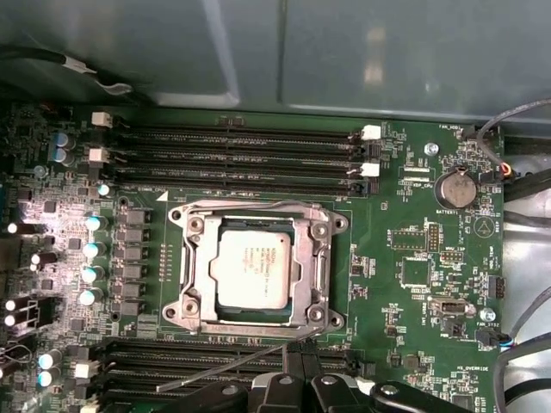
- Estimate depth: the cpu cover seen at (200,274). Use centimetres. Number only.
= 18.9
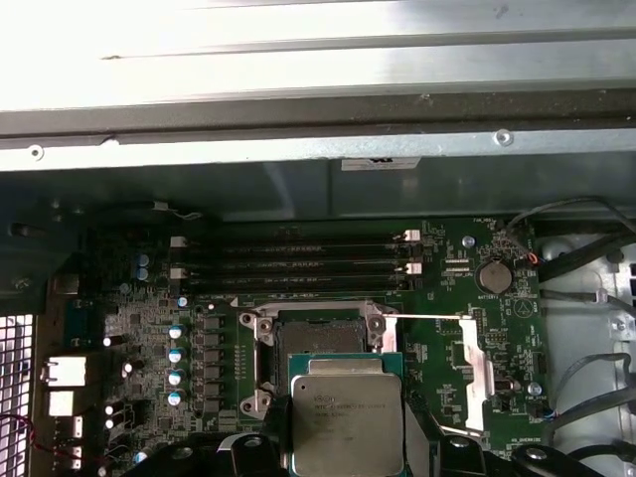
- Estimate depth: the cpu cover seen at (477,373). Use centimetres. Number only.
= 20.1
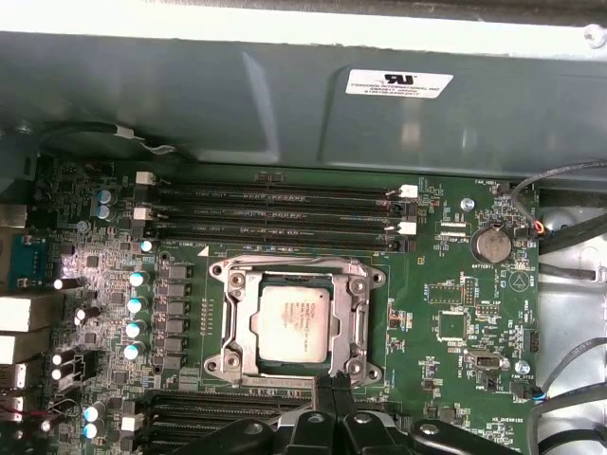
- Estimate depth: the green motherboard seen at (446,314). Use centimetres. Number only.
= 22.0
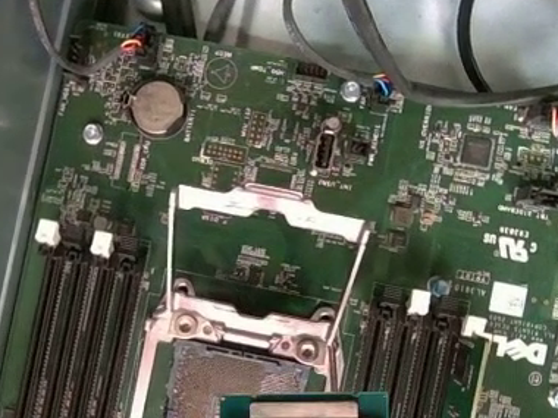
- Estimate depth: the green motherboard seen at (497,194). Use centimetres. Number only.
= 22.4
